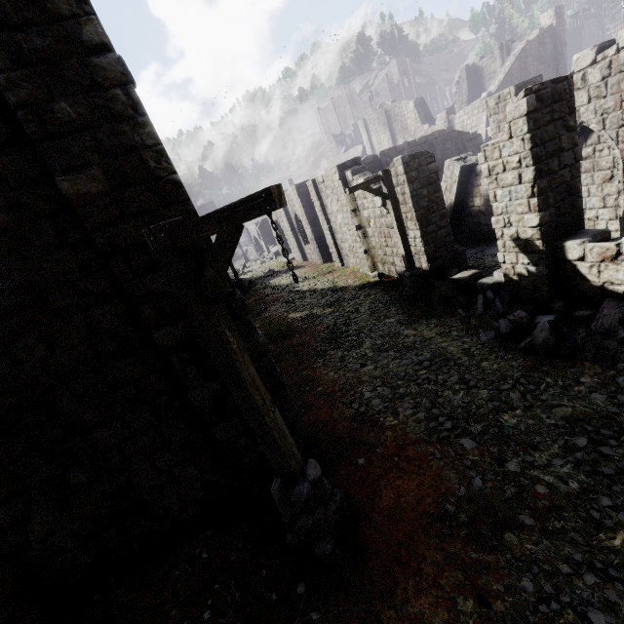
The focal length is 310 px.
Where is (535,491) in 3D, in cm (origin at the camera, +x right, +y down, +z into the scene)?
(303, 244, 423)

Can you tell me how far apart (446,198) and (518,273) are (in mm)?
9859

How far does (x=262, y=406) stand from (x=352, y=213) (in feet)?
45.9

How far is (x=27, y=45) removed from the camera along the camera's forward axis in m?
3.44

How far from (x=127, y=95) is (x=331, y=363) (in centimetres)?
766

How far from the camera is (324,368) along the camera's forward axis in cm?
942

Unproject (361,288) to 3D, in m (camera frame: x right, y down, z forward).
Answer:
(2.45, -1.19, 15.54)

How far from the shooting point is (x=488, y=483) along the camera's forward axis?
4.59 metres

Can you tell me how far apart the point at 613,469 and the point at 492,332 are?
415 cm

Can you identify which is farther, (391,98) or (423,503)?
(391,98)

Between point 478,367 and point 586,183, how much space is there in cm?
898

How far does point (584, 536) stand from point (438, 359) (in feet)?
14.7

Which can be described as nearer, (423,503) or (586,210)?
(423,503)

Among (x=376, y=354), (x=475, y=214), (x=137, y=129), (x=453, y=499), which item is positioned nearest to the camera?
(x=137, y=129)

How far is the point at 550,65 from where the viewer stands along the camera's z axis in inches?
1177

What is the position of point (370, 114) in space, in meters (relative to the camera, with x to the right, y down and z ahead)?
(7.99, -26.76, 42.28)

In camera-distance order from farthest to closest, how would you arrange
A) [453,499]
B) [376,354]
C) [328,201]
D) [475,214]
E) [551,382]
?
[328,201] → [475,214] → [376,354] → [551,382] → [453,499]

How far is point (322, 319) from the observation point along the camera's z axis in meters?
13.3

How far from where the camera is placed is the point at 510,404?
19.1 ft

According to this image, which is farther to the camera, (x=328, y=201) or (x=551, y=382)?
(x=328, y=201)

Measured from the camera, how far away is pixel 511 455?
487 cm

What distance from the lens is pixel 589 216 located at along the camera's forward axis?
1125 centimetres

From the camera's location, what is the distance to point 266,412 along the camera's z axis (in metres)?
3.85
